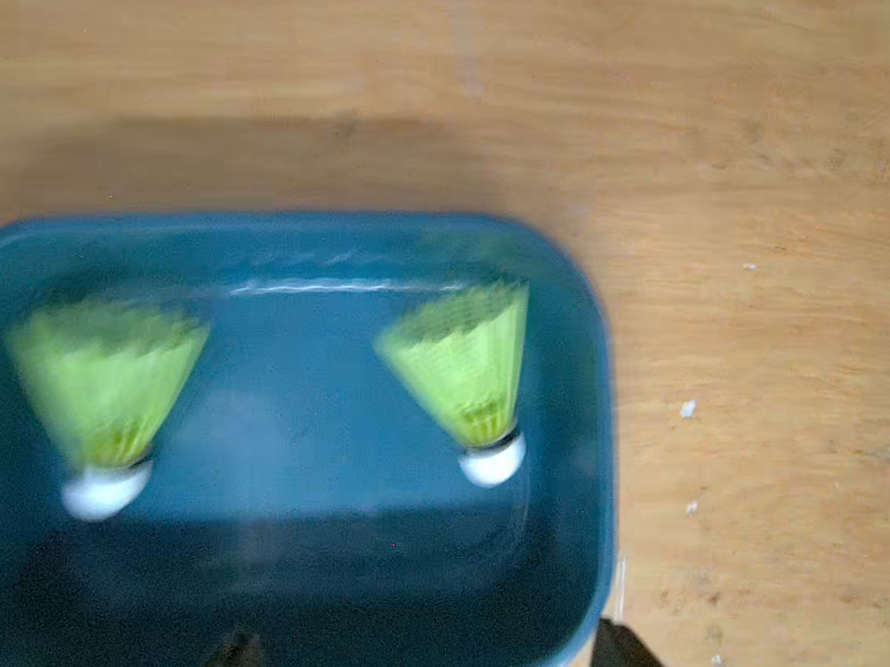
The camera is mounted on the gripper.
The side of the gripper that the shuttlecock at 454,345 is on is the right.
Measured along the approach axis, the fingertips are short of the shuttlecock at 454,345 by 13.1cm.
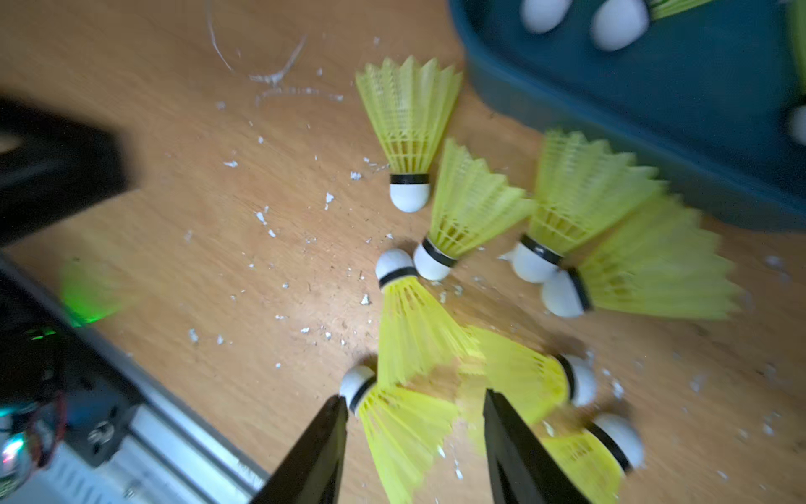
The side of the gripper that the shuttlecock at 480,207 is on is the right.
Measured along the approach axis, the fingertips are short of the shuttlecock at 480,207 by 9.7cm.
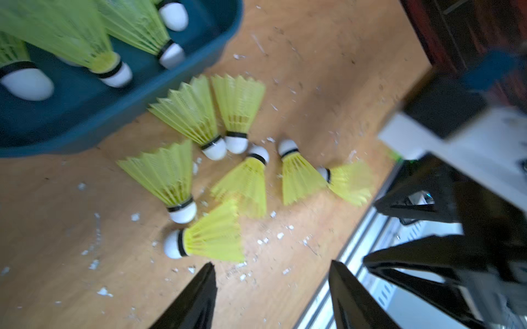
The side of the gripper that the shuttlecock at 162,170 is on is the left.
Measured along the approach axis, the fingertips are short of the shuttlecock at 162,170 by 8.7cm.
